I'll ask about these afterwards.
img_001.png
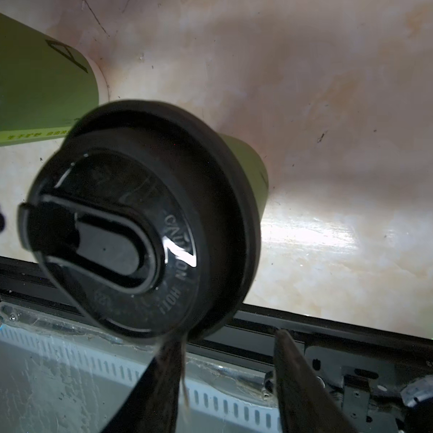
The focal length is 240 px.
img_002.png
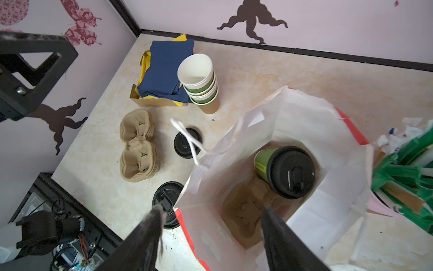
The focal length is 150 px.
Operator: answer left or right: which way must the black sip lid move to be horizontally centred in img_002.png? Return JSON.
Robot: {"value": "left"}
